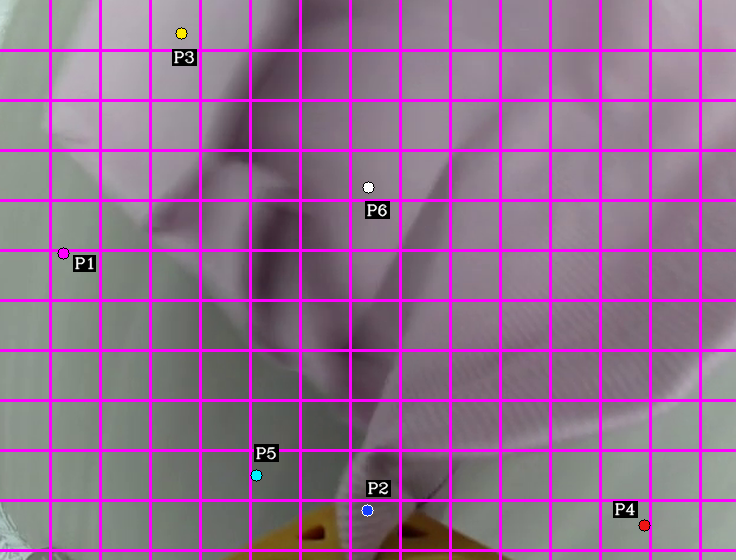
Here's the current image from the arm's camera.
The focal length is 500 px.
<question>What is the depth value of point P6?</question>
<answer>16.6 centimetres</answer>
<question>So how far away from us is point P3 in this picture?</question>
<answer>20.6 centimetres</answer>
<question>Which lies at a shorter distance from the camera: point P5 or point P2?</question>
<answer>point P2</answer>
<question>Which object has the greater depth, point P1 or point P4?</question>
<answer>point P1</answer>
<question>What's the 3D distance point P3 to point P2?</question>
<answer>22.4 centimetres</answer>
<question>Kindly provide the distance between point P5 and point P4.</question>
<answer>16.5 centimetres</answer>
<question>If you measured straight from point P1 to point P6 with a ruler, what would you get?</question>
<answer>21.0 centimetres</answer>
